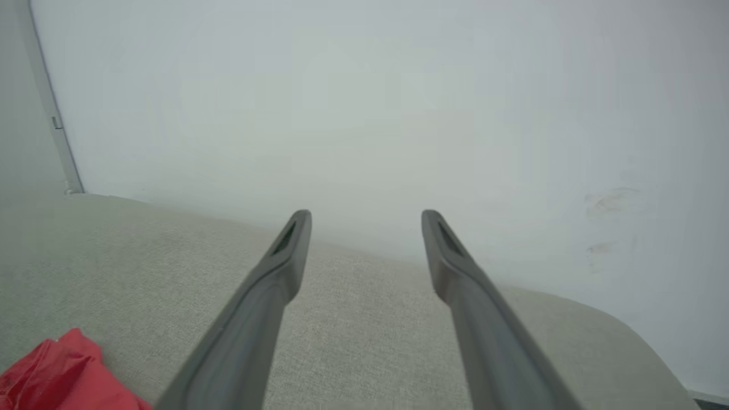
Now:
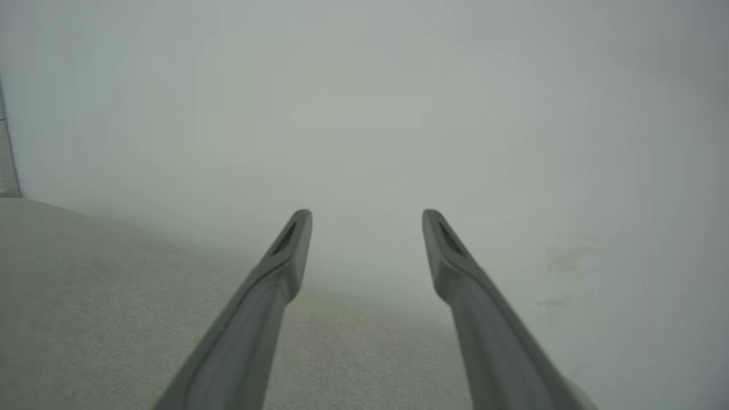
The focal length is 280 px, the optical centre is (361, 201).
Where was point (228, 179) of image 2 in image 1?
[265, 156]
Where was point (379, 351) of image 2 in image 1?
[423, 294]
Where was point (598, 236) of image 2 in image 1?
[645, 173]
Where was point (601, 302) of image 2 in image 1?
[651, 243]
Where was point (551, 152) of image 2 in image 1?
[587, 89]
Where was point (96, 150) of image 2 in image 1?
[146, 144]
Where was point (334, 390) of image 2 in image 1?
[385, 325]
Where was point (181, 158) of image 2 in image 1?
[221, 142]
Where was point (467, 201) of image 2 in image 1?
[500, 151]
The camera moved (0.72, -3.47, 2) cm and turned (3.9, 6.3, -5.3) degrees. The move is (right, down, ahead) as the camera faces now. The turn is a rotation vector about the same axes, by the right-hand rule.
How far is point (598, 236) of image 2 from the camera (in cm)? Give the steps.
Same point in image 1: (645, 173)
Lens distortion: too large to triangulate
Depth by eye ≈ 49.2 cm
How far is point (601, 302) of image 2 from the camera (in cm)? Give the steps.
Same point in image 1: (651, 243)
Lens distortion: too large to triangulate
Depth by eye ≈ 52.0 cm
